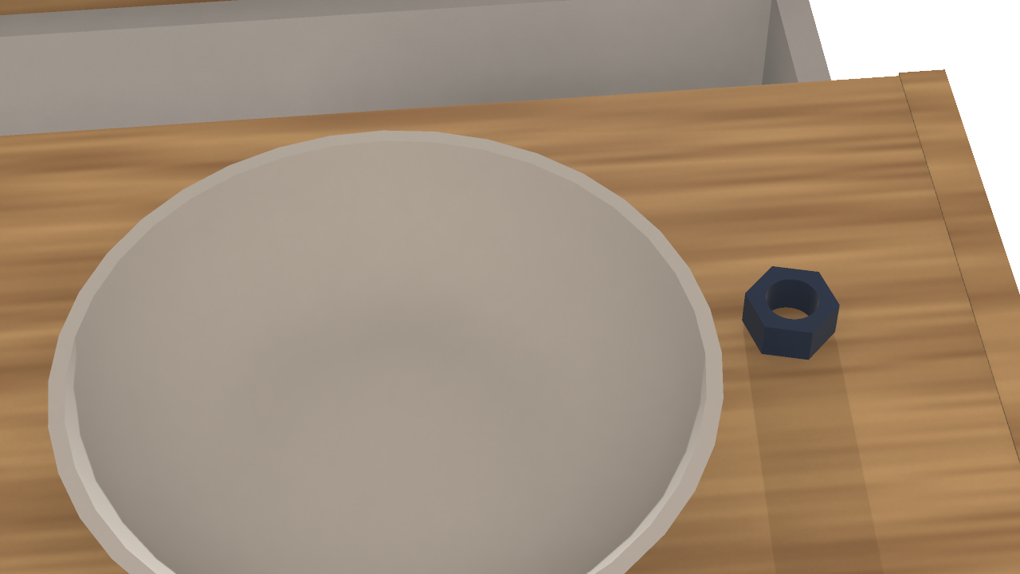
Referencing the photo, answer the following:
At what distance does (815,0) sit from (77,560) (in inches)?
32.68

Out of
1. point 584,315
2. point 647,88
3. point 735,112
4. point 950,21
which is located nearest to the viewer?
point 584,315

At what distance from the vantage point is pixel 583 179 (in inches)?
16.19

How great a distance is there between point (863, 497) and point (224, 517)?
0.118 metres

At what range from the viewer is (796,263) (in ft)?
1.413

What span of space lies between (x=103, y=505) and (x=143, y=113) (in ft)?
0.634

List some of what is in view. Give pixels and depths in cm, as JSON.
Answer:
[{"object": "bowl", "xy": [386, 369], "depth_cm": 40.8}]

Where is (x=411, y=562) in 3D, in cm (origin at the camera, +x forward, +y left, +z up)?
(37.8, 1.8, -4.9)

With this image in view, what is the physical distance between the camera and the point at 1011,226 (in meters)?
1.038

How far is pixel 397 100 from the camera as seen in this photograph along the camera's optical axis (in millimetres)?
543

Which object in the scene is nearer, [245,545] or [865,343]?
[245,545]

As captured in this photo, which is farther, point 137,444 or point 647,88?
point 647,88

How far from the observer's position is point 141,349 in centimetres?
39.8

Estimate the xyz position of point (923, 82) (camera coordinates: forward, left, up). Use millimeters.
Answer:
(465, -91, 45)

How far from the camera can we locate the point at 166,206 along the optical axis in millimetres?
407

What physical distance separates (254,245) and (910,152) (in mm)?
142

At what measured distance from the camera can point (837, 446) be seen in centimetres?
40.0

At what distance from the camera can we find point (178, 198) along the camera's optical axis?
408mm
